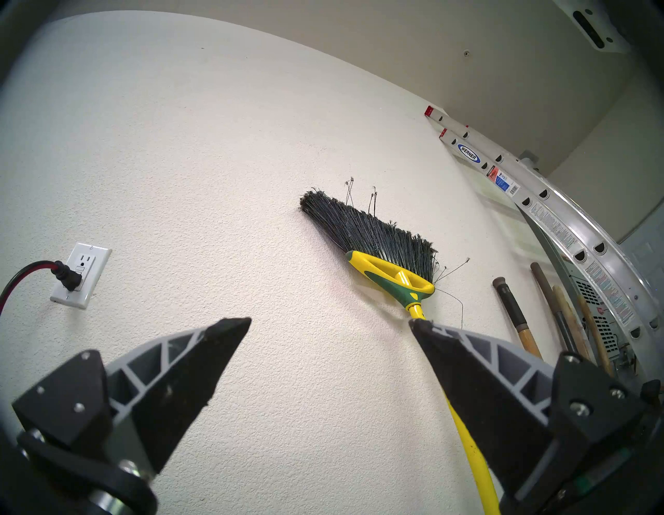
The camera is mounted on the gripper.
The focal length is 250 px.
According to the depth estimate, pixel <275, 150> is 73.3 cm from the camera.
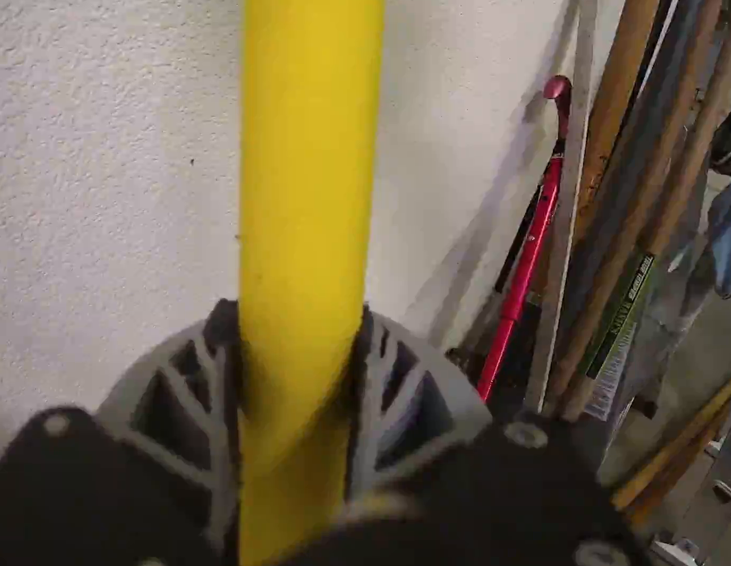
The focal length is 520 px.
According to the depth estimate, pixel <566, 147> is 57.4 cm from the camera.
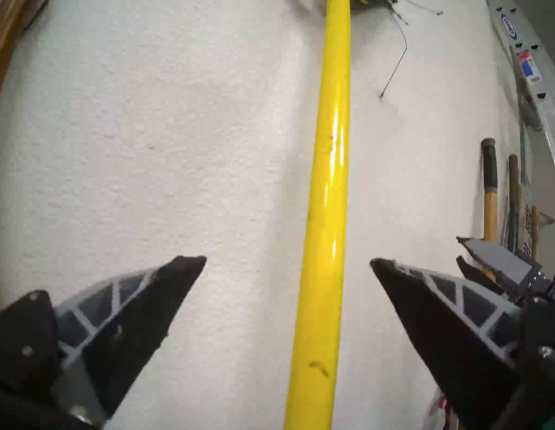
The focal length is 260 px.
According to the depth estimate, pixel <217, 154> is 25.7 cm from the camera.
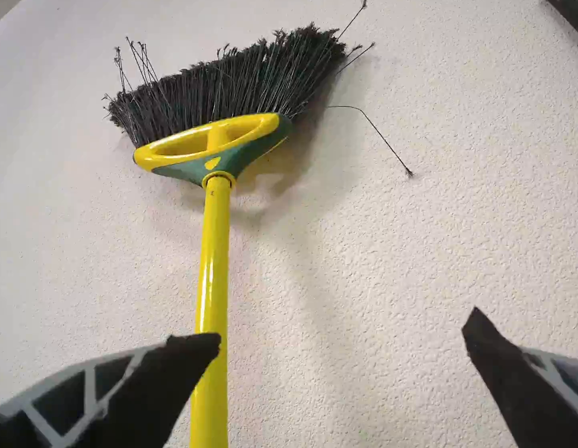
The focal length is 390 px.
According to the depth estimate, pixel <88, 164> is 68.4 cm from the camera.
